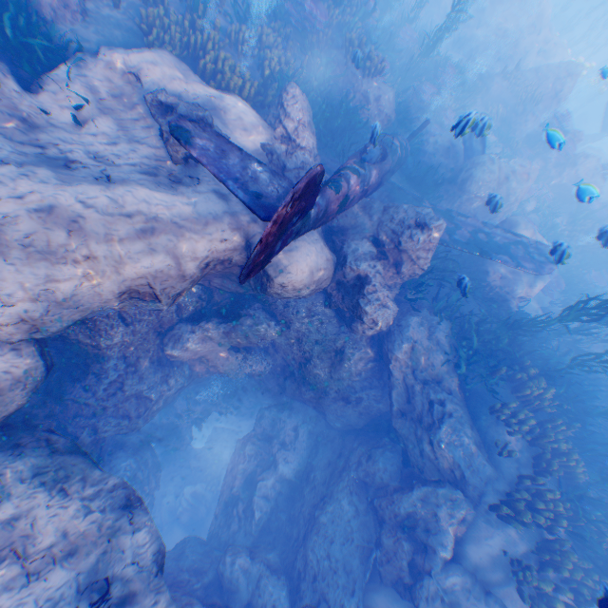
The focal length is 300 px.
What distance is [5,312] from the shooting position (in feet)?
14.3

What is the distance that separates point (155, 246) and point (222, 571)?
29.8 ft

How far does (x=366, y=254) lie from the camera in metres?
7.70

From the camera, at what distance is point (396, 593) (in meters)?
7.57

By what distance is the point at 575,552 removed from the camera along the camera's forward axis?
24.4 feet

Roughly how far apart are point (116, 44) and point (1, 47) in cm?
268

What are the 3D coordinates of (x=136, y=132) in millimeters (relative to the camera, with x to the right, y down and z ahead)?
(-3568, -3649, 6469)

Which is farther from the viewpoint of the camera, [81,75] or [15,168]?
[81,75]

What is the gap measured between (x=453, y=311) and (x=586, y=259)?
1372cm

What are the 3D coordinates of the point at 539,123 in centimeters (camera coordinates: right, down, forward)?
(1364, -1050, 1764)

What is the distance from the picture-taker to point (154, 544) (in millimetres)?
5168

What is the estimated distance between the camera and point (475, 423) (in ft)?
28.7

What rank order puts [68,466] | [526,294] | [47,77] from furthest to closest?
1. [526,294]
2. [47,77]
3. [68,466]

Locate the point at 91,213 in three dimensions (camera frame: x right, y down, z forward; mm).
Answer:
(-3449, -1474, 4938)

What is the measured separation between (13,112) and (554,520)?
14.2m

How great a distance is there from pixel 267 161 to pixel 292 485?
11.0 meters

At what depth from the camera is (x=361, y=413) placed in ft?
34.6

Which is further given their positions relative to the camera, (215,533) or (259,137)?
(215,533)

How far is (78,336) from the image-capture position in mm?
6992

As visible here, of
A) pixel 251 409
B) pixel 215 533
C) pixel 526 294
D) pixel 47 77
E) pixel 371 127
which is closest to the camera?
pixel 47 77

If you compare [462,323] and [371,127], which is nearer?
[371,127]

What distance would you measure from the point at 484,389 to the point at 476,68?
21.0 meters

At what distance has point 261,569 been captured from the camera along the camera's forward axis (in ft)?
27.9
